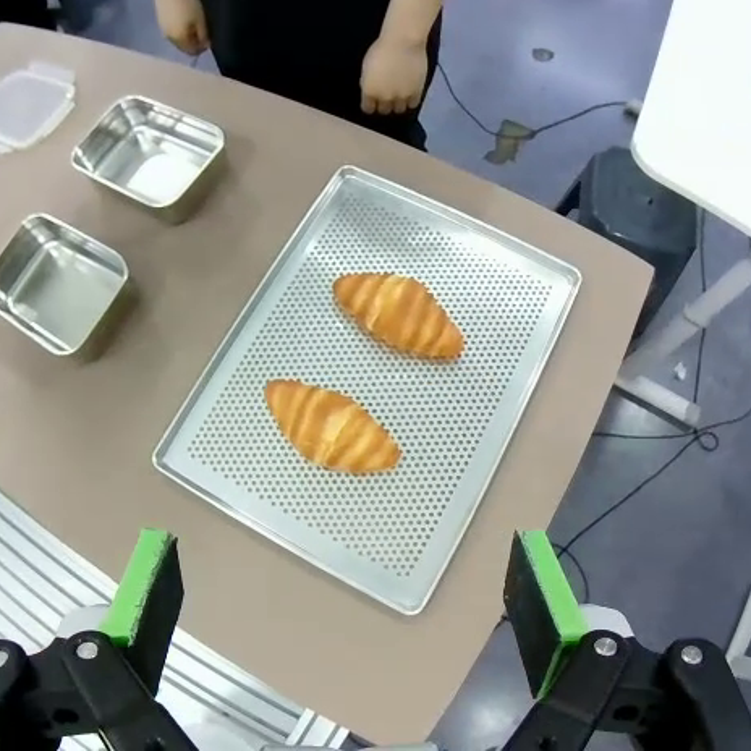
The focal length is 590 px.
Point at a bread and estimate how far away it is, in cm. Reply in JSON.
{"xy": [324, 423], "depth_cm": 53.5}
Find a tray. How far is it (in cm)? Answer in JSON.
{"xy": [382, 531], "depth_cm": 55.1}
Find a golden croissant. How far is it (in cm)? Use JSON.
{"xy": [394, 306], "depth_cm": 56.8}
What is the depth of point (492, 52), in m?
1.868
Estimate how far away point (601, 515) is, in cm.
139.1
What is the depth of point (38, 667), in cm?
8.4
